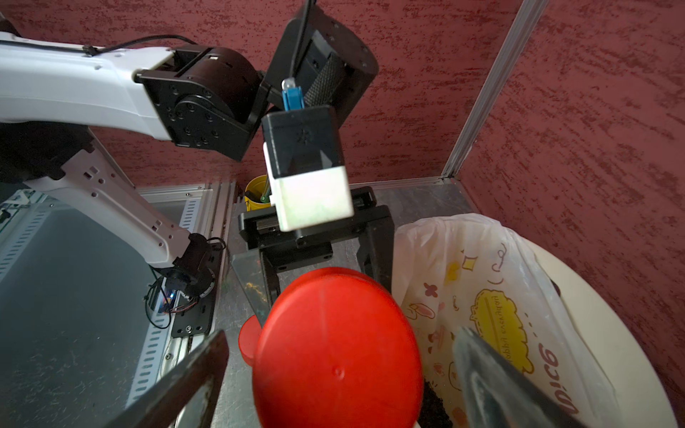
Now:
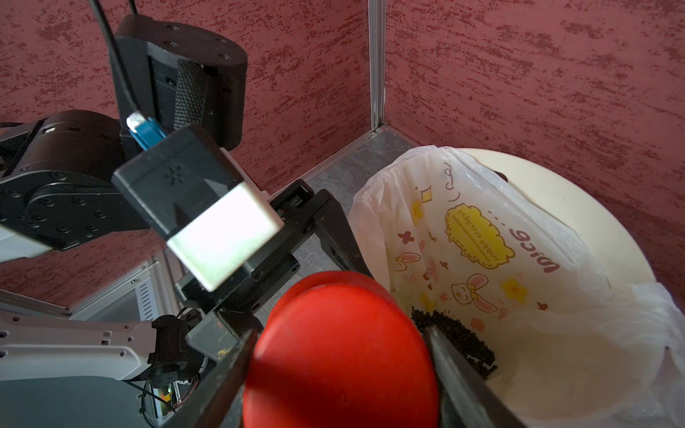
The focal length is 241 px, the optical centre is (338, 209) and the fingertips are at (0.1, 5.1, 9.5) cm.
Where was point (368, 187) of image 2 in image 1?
[417, 225]
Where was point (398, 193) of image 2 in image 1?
[443, 246]
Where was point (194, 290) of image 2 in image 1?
[251, 226]
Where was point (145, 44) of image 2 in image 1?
[313, 30]
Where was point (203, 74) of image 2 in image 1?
[343, 71]
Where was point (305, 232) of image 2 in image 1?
[353, 231]
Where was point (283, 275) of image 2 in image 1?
[315, 257]
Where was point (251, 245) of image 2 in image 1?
[327, 215]
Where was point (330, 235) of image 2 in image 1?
[374, 246]
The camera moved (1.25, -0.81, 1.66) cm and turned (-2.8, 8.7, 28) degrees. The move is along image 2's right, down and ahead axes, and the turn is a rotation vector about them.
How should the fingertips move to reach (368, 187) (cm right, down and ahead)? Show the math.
Same point in image 1: (417, 225)
Lens distortion: small
Corrected for the turn = (417, 225) rotated by (2.8, -8.7, -28) degrees = (375, 184)
Parallax in x = 375 - 368 = 7 px, too small to triangulate
Depth by eye ≈ 30.2 cm
Right of the camera ≈ 3.7 cm
Down from the camera ≈ -2.6 cm
From the fingertips = (right, down, depth) - fingertips = (3.7, -2.6, 30.2) - (0.1, 5.1, 9.5) = (3.6, -7.7, 20.7) cm
Would the fingertips close on that exact spot? no
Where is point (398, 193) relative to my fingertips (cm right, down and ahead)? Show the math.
Same point in image 1: (443, 246)
Lens distortion: small
Corrected for the turn = (443, 246) rotated by (2.8, -8.7, -28) degrees = (405, 191)
Parallax in x = 405 - 398 = 7 px, too small to triangulate
Depth by eye ≈ 31.1 cm
Right of the camera ≈ 7.8 cm
Down from the camera ≈ -1.9 cm
From the fingertips = (right, down, depth) - fingertips = (7.8, -1.9, 31.1) - (0.1, 5.1, 9.5) = (7.7, -7.0, 21.6) cm
Would the fingertips close on that exact spot? no
